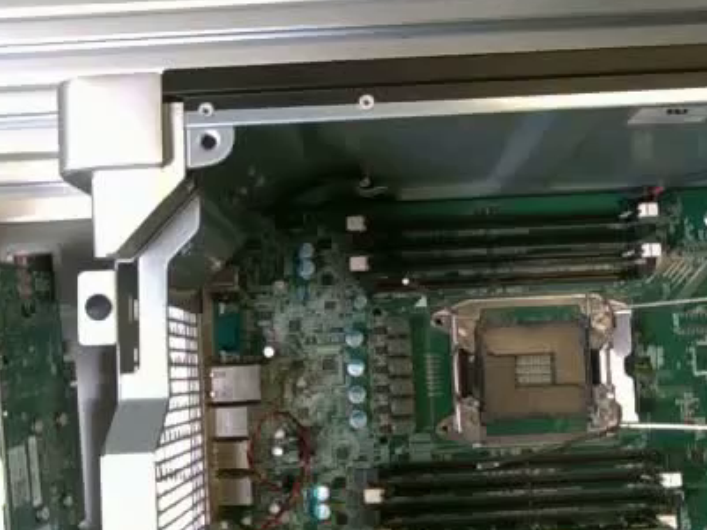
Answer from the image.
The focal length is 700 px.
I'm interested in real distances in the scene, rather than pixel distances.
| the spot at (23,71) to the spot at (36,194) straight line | 2.8 inches |
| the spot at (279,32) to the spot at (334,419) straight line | 8.7 inches |
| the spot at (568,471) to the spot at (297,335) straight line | 6.1 inches |
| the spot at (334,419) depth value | 13.9 inches |
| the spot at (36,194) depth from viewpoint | 15.7 inches |
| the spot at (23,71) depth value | 16.1 inches |
